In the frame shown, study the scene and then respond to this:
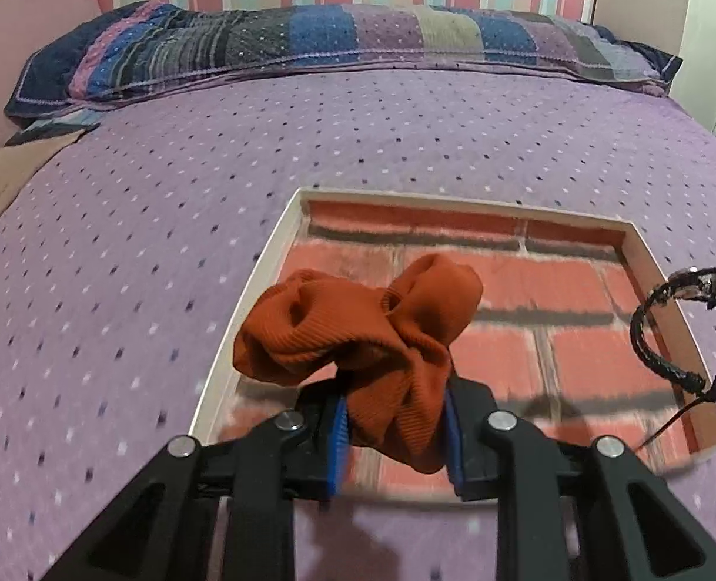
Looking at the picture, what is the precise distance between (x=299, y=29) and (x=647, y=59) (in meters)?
1.21

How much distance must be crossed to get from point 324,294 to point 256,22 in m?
0.98

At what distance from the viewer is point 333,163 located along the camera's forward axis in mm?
411

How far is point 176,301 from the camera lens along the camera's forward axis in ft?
0.92

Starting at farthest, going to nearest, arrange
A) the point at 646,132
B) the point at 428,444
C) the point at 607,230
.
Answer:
the point at 646,132 → the point at 607,230 → the point at 428,444

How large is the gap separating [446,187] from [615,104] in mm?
708

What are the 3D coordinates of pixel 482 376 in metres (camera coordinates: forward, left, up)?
(0.223, -0.080, -0.058)

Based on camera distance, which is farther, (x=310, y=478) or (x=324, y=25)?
(x=324, y=25)

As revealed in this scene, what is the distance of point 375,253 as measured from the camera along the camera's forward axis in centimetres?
30.4

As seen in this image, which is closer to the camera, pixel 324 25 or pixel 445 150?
pixel 445 150

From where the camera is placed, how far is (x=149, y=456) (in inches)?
7.38

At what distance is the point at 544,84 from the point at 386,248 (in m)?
0.76

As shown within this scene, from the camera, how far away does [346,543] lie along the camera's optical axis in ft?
0.52

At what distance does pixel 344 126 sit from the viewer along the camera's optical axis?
49.1 cm

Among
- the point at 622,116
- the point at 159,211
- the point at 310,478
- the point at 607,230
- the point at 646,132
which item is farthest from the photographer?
the point at 622,116

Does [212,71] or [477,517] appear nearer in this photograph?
[477,517]

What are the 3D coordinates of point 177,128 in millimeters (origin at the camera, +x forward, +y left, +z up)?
(538, 326, 274)

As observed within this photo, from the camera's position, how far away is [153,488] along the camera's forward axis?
0.06 meters

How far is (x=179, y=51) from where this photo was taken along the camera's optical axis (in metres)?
0.70

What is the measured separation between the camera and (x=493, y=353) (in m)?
0.23

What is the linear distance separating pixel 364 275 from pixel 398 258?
0.03 m

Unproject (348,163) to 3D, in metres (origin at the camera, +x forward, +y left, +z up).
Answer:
(0.413, 0.012, 0.151)

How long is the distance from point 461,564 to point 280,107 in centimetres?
66.9
